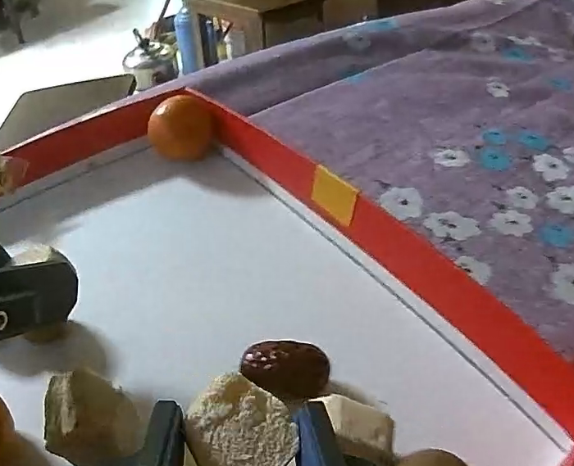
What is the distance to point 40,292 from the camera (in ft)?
0.410

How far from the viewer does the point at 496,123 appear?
0.297 metres

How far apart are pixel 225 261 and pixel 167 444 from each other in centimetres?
11.4

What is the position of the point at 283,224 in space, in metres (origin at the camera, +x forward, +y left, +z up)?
(0.221, 0.002, 0.004)

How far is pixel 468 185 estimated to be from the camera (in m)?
0.252

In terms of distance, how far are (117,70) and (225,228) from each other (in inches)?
82.59

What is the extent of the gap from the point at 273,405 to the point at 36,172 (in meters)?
0.194

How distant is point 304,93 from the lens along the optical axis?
322mm

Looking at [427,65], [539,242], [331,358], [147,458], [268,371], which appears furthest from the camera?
[427,65]

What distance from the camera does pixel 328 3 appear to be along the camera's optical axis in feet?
5.074

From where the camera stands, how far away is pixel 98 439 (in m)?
0.118

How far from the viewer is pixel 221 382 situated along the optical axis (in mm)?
120

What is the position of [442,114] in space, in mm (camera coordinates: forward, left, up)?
(303, -98, 76)

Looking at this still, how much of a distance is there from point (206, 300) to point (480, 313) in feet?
0.328

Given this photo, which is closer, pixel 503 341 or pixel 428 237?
pixel 503 341

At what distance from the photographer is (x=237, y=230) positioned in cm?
21.9

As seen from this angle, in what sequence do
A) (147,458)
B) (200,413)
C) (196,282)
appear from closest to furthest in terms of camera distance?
(147,458), (200,413), (196,282)

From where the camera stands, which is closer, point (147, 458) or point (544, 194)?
point (147, 458)

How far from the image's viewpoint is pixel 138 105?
0.265 m

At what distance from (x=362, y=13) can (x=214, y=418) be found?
1.557 metres

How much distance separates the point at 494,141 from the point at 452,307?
0.497 feet

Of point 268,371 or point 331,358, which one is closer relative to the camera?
point 268,371

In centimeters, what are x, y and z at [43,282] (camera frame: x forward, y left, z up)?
(12.7, 6.7, -1.3)
